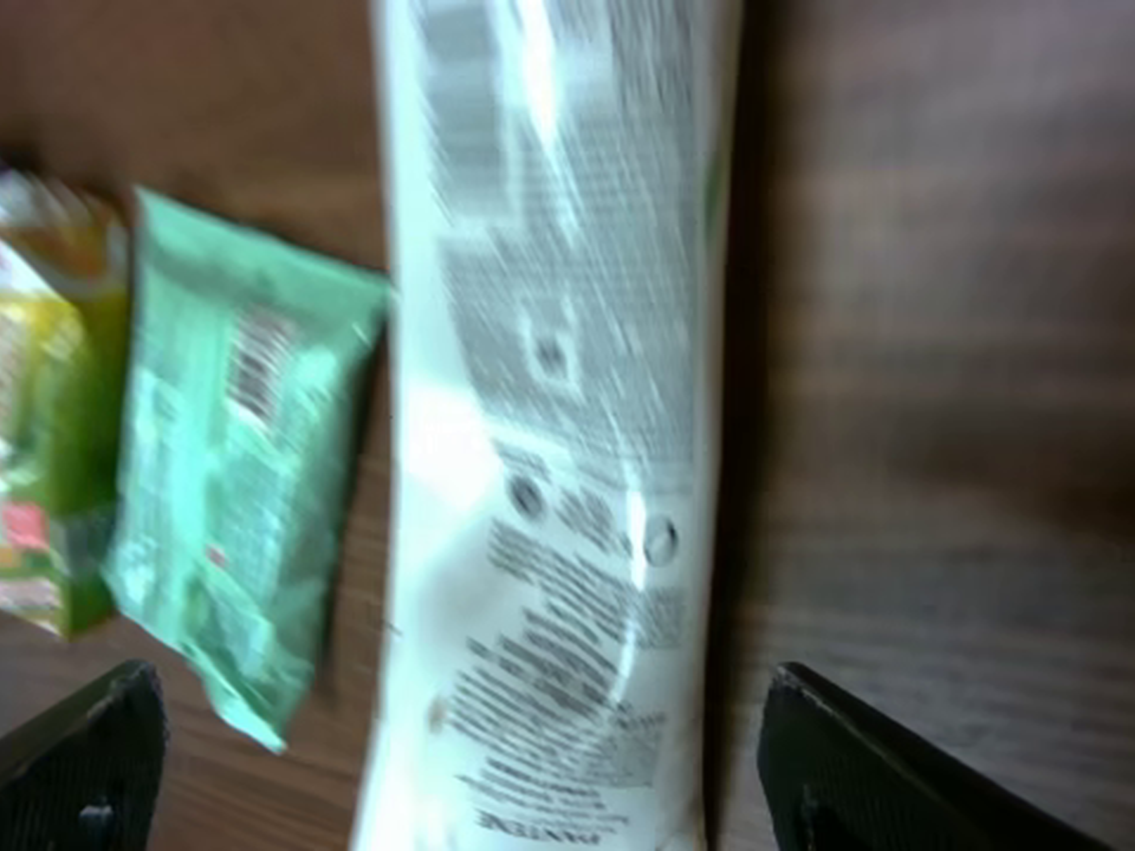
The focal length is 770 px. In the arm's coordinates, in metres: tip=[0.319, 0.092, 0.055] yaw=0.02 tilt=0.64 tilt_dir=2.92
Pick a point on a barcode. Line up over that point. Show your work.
Barcode: at (263, 343)
Spot straight below the gripper: (584, 594)
Error right in the picture: about -0.088 m
Error up in the picture: about 0.028 m
Picture right, in the arm's axes = (cos(yaw), sin(yaw)) = (cos(0.02), sin(0.02)) = (1.000, 0.020)
Picture up, in the arm's axes = (-sin(yaw), cos(yaw)) = (-0.020, 1.000)
Move = error right * picture right + error up * picture up = -0.088 * (1.000, 0.020) + 0.028 * (-0.020, 1.000) = (-0.089, 0.026) m
New position = tip + move = (0.319, 0.092) + (-0.089, 0.026) = (0.230, 0.118) m
Distance to move = sqrt((-0.089)^2 + 0.026^2) = 0.093 m
Lined up before the move (within 0.02 m)? 0.093 >= 0.02, so no
